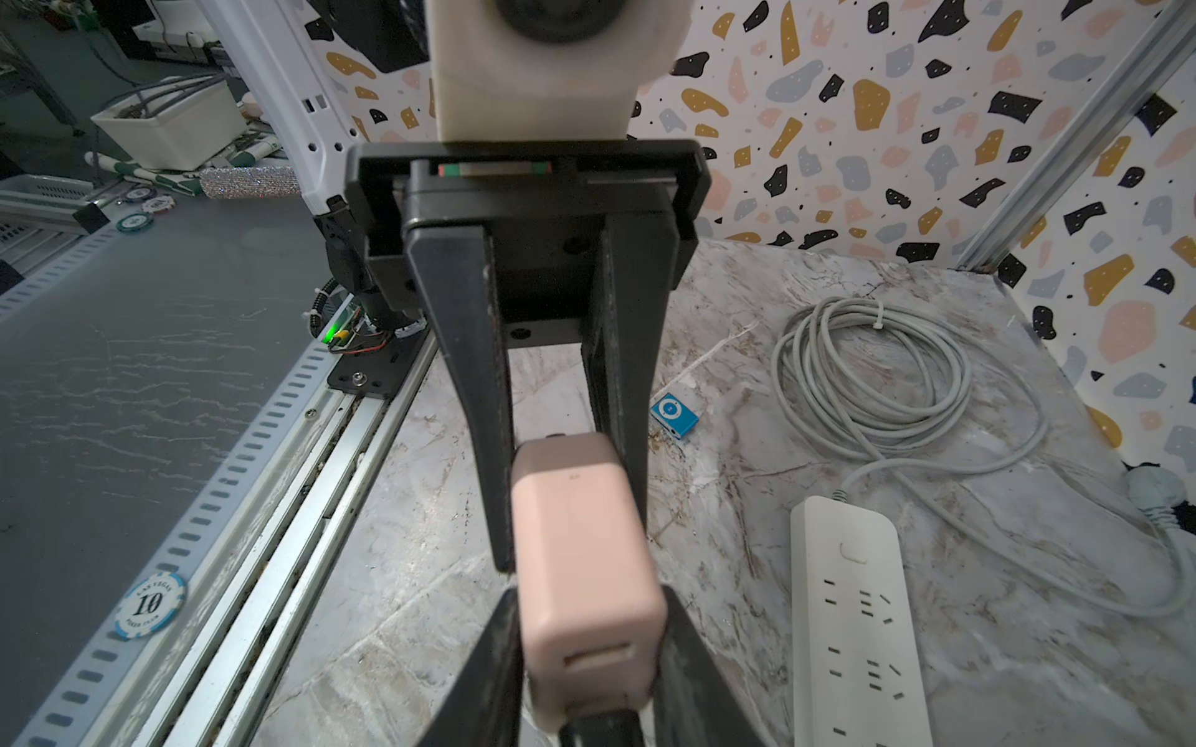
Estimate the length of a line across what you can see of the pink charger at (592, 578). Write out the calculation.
Physical size: about 2.5 cm
Opposite edges: (517, 589), (656, 569)
Size in the image = sqrt((656 - 517)^2 + (589 - 569)^2) = 140 px
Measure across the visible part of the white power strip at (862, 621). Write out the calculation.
Physical size: about 8.1 cm
Opposite edges: (793, 625), (911, 619)
Size in the image = sqrt((911 - 793)^2 + (625 - 619)^2) = 118 px
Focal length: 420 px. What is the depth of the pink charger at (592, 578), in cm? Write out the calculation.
Depth = focal length * physical size / size in the image = 420 * 2.5 / 140 = 7.5 cm
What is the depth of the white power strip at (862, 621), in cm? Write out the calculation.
Depth = focal length * physical size / size in the image = 420 * 8.1 / 118 = 28.8 cm
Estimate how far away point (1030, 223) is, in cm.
56.9
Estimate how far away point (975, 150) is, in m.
0.546
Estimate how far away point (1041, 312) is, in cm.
54.4
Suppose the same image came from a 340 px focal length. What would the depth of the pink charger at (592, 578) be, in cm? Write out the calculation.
Depth = focal length * physical size / size in the image = 340 * 2.5 / 140 = 6.1 cm
